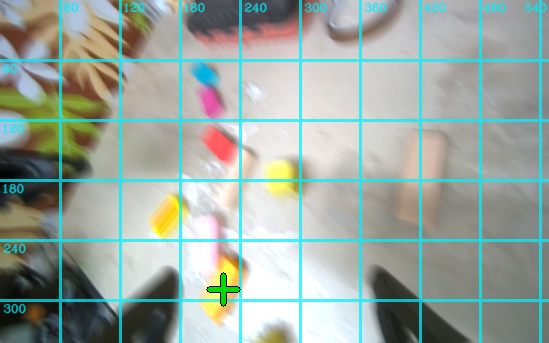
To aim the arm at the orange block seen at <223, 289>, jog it 0.055 metres left and 0.122 metres down.
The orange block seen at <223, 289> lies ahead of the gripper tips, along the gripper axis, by 0.076 metres.
